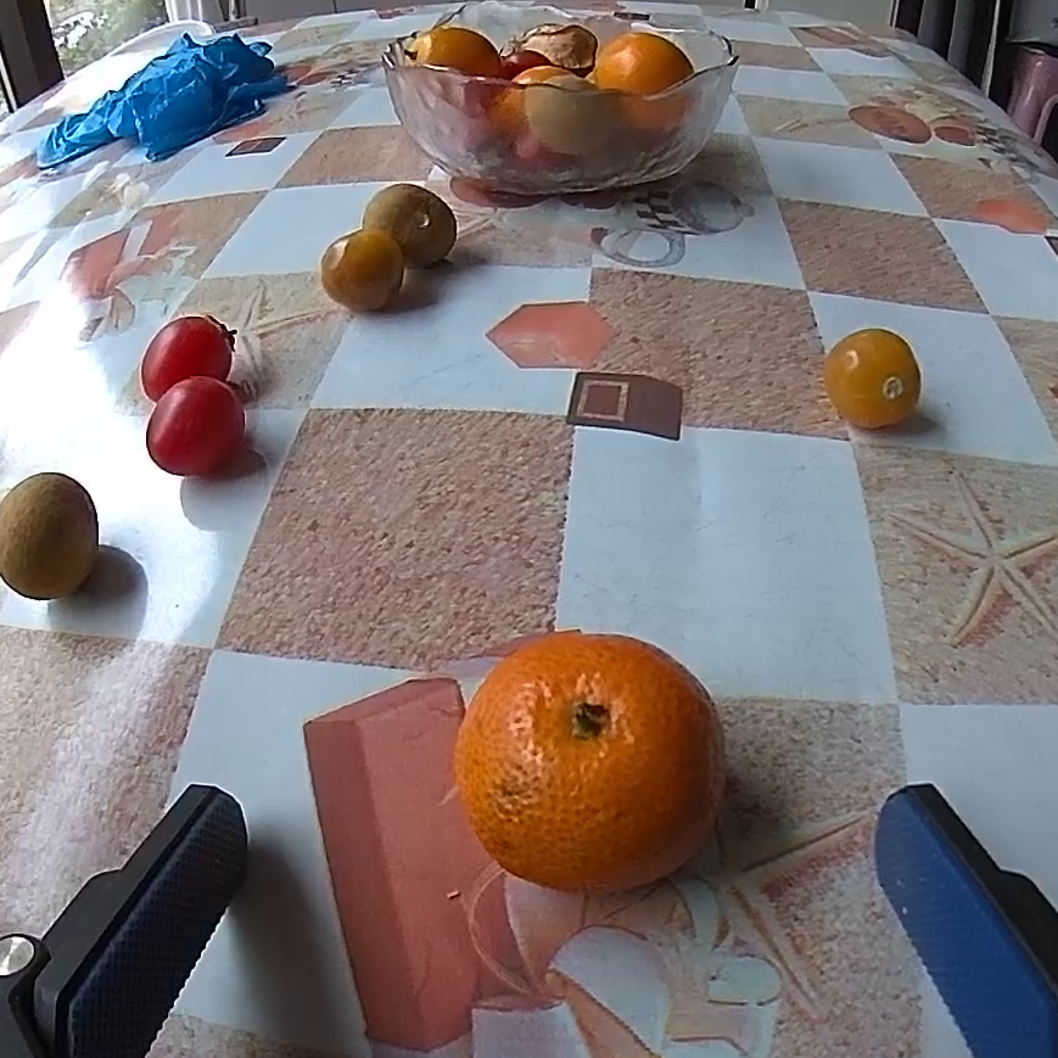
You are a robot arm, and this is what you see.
Of the brown round fruit seen at 363,270 and the orange seen at 592,743, the lower depth value goes to the orange.
The distance between the lens and the tan round fruit seen at 44,524 is 5 in.
